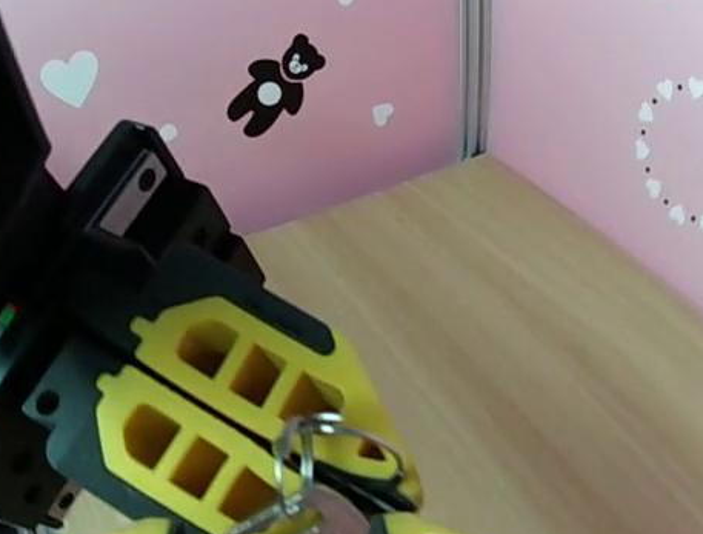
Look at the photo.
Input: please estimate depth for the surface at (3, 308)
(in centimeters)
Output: roughly 13.8 cm
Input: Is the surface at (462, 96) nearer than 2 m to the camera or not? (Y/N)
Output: Y
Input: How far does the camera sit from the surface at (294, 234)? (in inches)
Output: roughly 32.2 in
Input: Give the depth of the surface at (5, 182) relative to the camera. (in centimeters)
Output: roughly 8.9 cm
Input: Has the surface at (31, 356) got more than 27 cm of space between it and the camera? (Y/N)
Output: N
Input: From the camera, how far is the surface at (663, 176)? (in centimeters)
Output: roughly 69.1 cm
